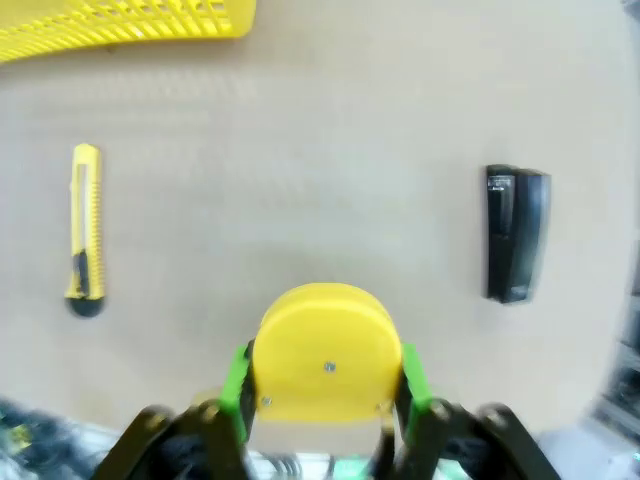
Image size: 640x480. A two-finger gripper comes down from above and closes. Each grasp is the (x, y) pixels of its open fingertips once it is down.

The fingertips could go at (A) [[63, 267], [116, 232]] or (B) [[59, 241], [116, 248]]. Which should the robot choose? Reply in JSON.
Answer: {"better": "B", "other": "slips"}

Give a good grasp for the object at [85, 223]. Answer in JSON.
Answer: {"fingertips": [[67, 241], [106, 243]]}

